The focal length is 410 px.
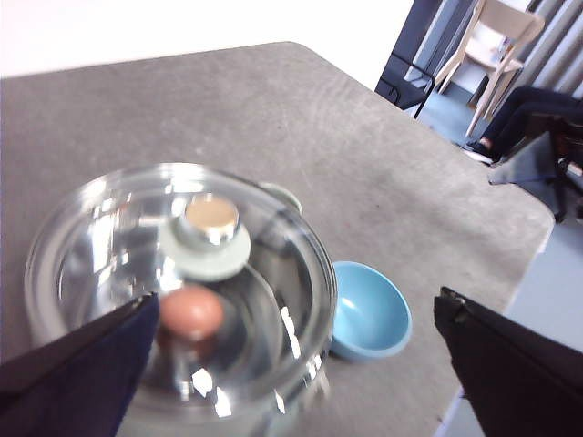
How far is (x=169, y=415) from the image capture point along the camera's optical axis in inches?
10.30

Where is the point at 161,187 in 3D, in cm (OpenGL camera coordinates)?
(-13.1, 3.1, -39.8)

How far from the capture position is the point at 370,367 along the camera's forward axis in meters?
0.480

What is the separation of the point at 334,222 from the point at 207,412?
413mm

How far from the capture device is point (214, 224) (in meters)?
0.305

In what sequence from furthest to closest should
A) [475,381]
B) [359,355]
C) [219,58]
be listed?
[219,58] > [359,355] > [475,381]

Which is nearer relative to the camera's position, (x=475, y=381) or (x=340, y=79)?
(x=475, y=381)

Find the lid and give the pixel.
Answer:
(183, 283)

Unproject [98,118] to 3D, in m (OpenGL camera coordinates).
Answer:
(-0.315, 0.158, -0.656)

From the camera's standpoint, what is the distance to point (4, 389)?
65mm

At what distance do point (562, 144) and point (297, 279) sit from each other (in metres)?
0.293

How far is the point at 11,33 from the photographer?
2.039 ft

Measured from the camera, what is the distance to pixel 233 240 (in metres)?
0.325

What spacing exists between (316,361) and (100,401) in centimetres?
26.2

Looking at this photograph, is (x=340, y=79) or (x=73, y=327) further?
(x=340, y=79)

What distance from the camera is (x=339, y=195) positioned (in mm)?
698

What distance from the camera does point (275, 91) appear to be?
0.897m

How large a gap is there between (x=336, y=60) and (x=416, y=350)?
1.131 m
